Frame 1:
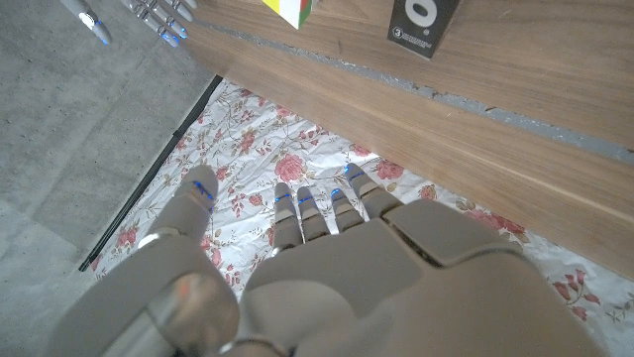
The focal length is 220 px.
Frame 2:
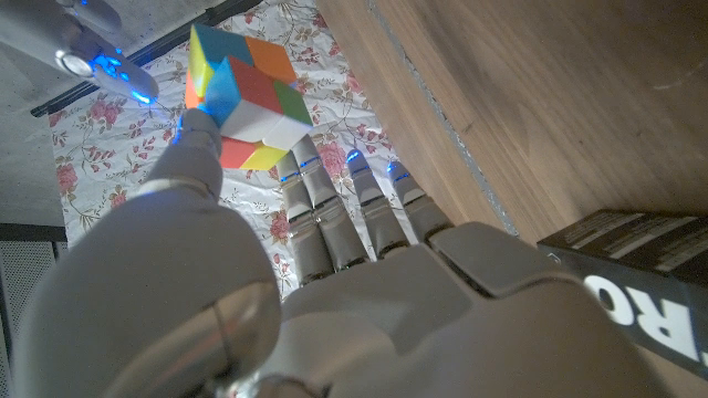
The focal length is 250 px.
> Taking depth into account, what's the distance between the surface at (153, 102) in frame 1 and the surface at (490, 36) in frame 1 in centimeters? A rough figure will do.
97
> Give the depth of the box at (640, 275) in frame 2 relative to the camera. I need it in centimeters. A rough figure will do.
10
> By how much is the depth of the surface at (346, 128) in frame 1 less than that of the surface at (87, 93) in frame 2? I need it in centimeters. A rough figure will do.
19
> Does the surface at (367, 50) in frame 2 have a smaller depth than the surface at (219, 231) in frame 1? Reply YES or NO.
YES
